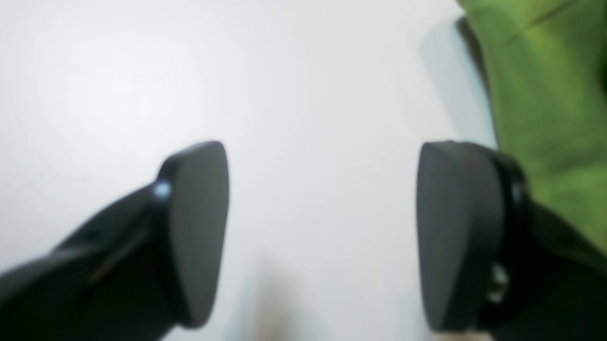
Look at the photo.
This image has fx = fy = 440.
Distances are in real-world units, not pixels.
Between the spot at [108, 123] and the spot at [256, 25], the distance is 65 millimetres.
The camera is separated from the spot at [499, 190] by 75 millimetres.
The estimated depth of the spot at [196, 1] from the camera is 177 millimetres.
